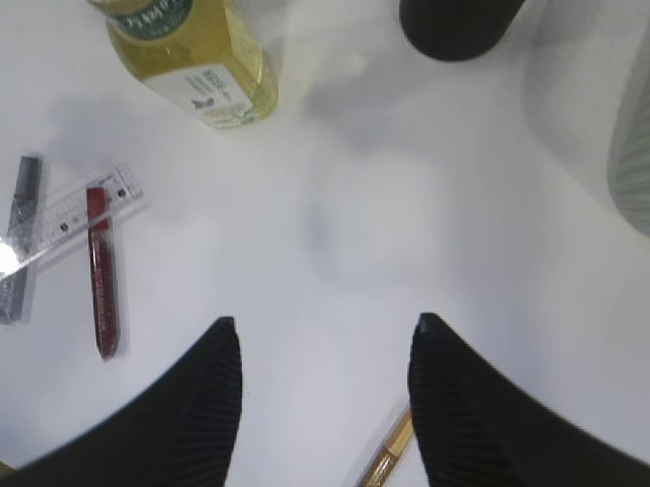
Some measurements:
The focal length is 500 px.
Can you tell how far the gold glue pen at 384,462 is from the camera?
343 millimetres.
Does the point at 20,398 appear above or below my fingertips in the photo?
Below.
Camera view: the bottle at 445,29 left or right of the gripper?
Right.
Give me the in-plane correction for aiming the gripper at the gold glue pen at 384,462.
44 millimetres to the right / 217 millimetres down.
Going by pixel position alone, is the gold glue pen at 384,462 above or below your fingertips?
Below.
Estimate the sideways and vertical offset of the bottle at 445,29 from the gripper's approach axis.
81 millimetres to the right / 54 millimetres up.
